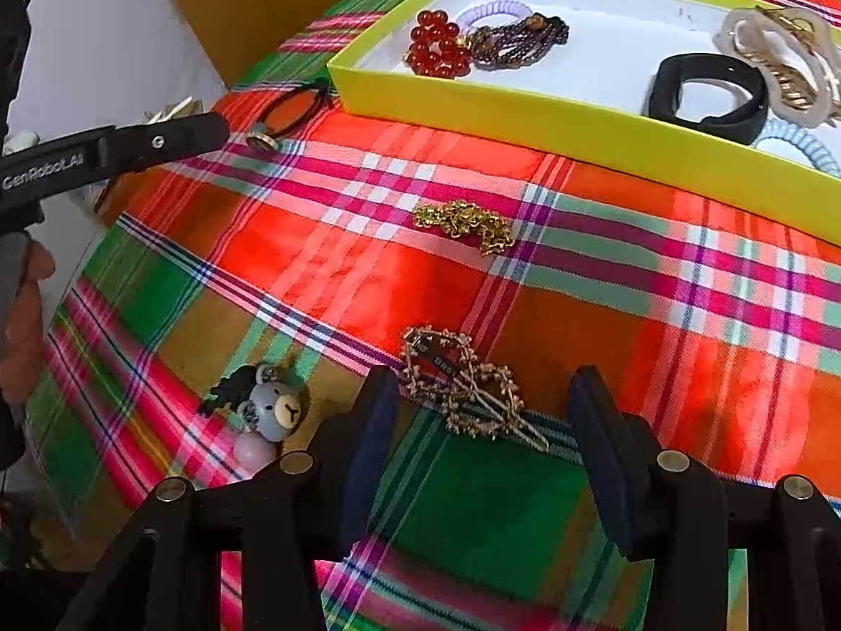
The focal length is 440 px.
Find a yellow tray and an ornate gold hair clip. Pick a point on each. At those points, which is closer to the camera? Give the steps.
Yellow tray: at (598, 131), depth ≈ 16.0 cm
Ornate gold hair clip: at (466, 392), depth ≈ 13.2 cm
Depths: 13.2 < 16.0
Answer: ornate gold hair clip
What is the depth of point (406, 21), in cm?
24.4
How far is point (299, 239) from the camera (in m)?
0.185
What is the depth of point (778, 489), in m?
0.063
